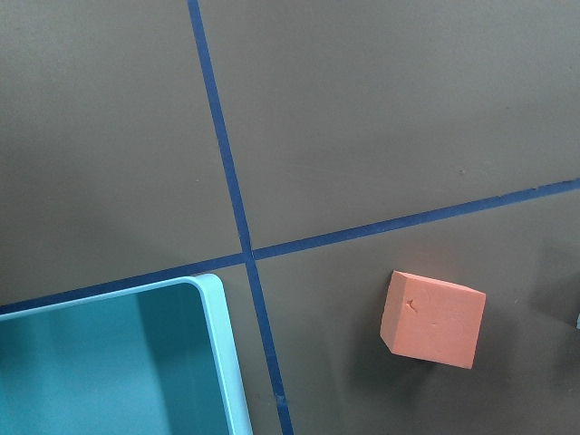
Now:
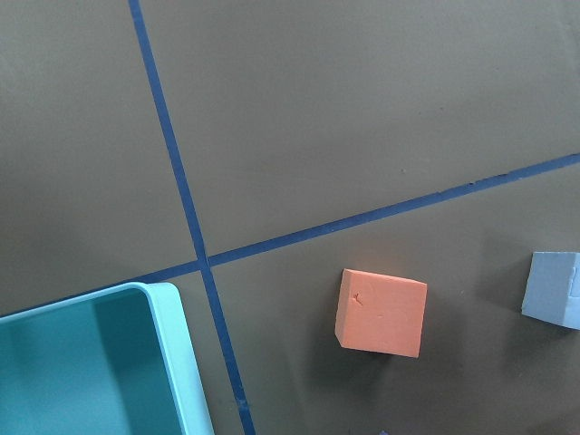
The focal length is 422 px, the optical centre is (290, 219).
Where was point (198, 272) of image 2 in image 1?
[243, 265]
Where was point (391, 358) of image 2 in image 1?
[438, 365]
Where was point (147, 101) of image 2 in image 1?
[198, 86]
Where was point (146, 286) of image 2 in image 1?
[197, 281]
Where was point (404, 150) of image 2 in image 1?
[464, 150]
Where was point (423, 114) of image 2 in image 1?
[486, 112]
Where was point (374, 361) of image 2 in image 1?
[419, 367]
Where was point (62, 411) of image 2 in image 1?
[101, 396]
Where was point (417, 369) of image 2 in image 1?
[463, 378]
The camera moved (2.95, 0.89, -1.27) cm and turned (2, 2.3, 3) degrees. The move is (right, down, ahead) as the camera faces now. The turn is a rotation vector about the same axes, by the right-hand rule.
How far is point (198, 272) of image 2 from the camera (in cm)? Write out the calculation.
Same point in image 1: (243, 265)
Lens distortion: small
With the camera's turn undone = (243, 265) rotated by (-2, -2.3, -3) degrees = (228, 283)
Shift in x = 228 - 198 = 30 px
Pixels from centre = 228 - 290 = -62 px
Depth = (focal length × move right - pixels from centre × move ahead) / shift = (422 × 2.95 - (-62) × (-1.27)) / 30 = (1244.9 - 78.74) / 30 = 1166.16 / 30 = 38.9 cm
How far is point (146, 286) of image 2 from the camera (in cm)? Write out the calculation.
Same point in image 1: (197, 281)
Lens distortion: small
With the camera's turn undone = (197, 281) rotated by (-2, -2.3, -3) degrees = (182, 302)
Shift in x = 182 - 146 = 36 px
Pixels from centre = 182 - 290 = -108 px
Depth = (focal length × move right - pixels from centre × move ahead) / shift = (422 × 2.95 - (-108) × (-1.27)) / 36 = (1244.9 - 137.16) / 36 = 1107.74 / 36 = 30.8 cm
